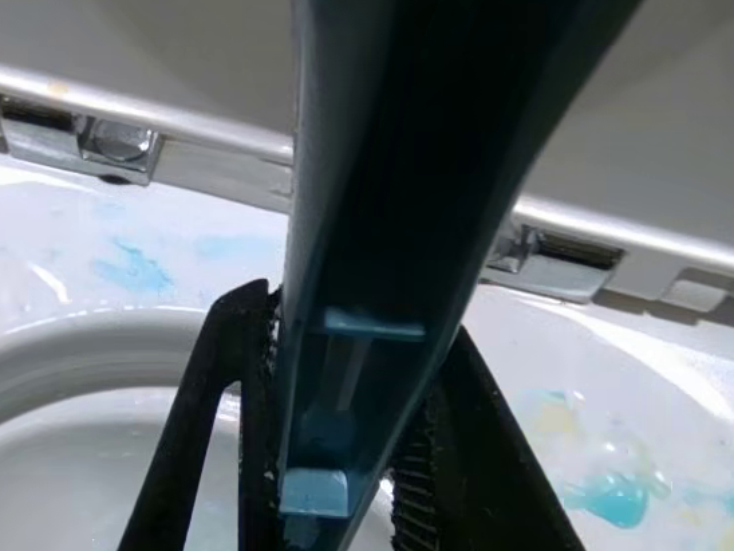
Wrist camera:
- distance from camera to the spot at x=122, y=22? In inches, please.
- I'd say 10.7 in.
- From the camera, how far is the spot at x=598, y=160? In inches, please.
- About 11.3 in from the camera.
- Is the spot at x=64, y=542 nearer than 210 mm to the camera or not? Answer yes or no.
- No
